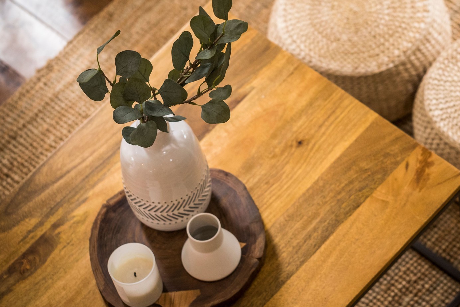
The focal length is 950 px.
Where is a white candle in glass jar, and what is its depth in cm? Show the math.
Position in the image: (135, 275)
Opposite edges: (123, 244), (147, 305)
Span in the image = √((147 − 123)² + (305 − 244)²) = 66 px
Physical span ≈ 11.5 cm
Distance from the camera = focal length × physical span ÷ span in the image = 950 × 11.5 ÷ 66 = 165.5 cm
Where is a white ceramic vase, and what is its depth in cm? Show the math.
Position in the image: (166, 178)
Opposite edges: (163, 230), (170, 122)
Span in the image = √((170 − 163)² + (230 − 122)²) = 108 px
Physical span ≈ 18.5 cm
Distance from the camera = focal length × physical span ÷ span in the image = 950 × 18.5 ÷ 108 = 162.7 cm
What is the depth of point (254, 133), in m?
1.91
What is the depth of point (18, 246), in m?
1.82
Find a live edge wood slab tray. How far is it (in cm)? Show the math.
Position in the image: (170, 253)
Opposite edges: (94, 275), (264, 234)
Span in the image = √((264 − 94)² + (275 − 234)²) = 175 px
Physical span ≈ 32.7 cm
Distance from the camera = focal length × physical span ÷ span in the image = 950 × 32.7 ÷ 175 = 177.5 cm
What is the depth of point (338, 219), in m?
1.80
